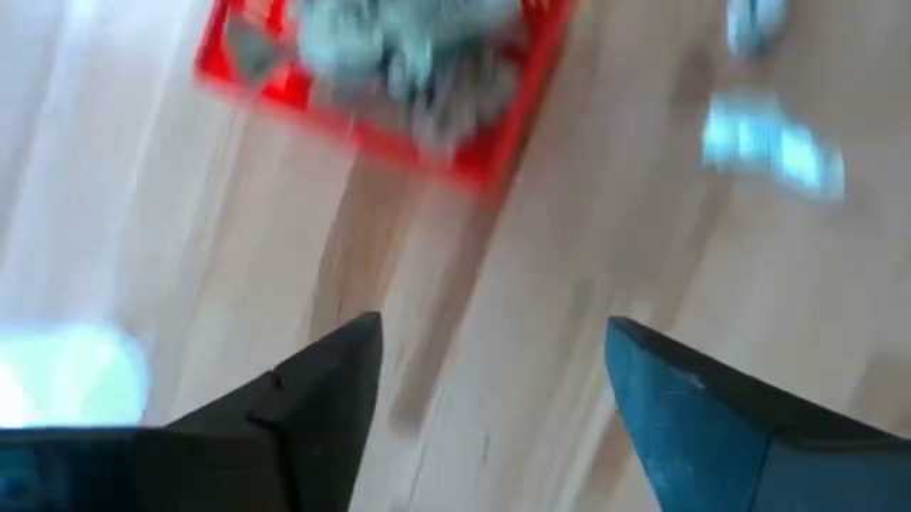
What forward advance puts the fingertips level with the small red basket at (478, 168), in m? 0.139 m
